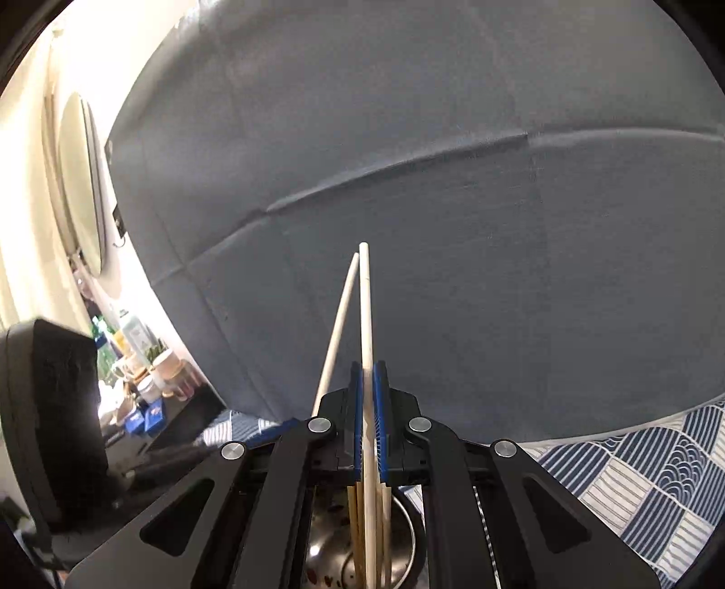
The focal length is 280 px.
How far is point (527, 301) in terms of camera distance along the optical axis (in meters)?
0.179

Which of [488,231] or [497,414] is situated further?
[497,414]

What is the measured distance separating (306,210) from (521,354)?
21.3 centimetres

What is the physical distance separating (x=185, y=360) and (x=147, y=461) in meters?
0.469

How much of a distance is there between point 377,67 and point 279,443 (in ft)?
0.680

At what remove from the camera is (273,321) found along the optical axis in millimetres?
298

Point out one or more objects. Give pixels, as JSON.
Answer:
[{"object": "holder", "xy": [408, 544]}]

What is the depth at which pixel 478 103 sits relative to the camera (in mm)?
127

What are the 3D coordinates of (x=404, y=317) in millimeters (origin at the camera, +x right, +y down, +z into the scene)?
(35, 13, 228)

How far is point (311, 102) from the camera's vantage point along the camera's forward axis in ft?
0.534

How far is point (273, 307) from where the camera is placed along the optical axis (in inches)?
11.29

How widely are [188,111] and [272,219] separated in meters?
0.170

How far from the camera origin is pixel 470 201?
162 mm

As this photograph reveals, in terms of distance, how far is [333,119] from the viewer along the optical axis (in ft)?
0.541

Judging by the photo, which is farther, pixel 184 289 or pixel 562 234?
pixel 184 289

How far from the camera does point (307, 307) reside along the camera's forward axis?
26.6 centimetres

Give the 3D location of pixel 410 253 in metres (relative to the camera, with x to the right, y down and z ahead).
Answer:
(0.035, -0.035, 0.197)

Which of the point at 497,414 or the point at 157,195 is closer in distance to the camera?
the point at 497,414
